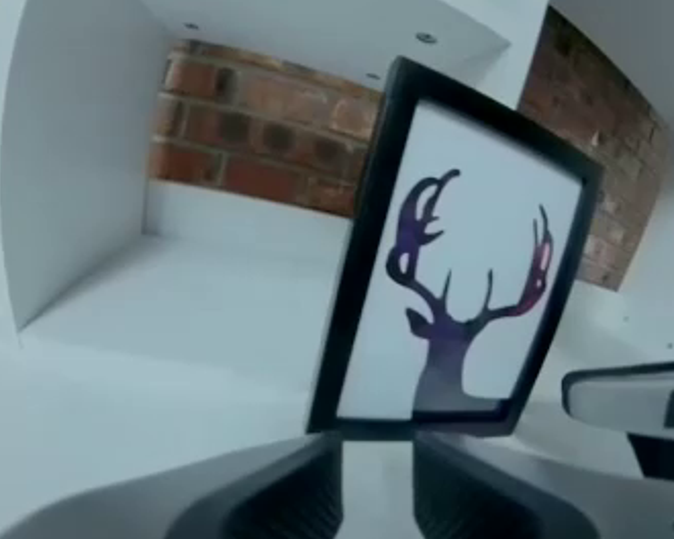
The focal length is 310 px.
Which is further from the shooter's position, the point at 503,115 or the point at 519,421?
the point at 519,421

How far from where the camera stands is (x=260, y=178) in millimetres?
441

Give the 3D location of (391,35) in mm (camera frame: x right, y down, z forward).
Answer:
(33, -163, 184)

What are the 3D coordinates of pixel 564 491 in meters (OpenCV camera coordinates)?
(0.053, 0.054, 0.052)

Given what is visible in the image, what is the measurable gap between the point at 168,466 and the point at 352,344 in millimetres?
108

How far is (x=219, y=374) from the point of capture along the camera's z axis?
0.611 feet

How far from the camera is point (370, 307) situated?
0.492 feet

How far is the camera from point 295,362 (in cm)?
21.6

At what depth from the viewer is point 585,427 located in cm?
20.3

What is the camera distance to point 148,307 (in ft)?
0.744

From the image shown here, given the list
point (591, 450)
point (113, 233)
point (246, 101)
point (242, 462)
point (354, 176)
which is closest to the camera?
point (242, 462)

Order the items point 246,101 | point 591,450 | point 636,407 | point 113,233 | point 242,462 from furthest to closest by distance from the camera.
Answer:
point 246,101 > point 113,233 > point 591,450 > point 636,407 > point 242,462

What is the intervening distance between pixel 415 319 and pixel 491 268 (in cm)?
5.2

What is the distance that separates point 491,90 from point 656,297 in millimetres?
730

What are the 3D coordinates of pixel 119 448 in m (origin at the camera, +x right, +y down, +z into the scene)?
(-0.109, 0.085, 0.125)

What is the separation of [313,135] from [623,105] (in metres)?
0.708

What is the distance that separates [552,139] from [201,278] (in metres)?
0.304

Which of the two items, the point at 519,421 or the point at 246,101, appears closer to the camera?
the point at 519,421

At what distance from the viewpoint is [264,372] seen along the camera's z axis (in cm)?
19.9

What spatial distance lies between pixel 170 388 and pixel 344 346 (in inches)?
4.28

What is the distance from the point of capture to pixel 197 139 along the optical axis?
1.331ft

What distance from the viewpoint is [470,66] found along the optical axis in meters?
0.174
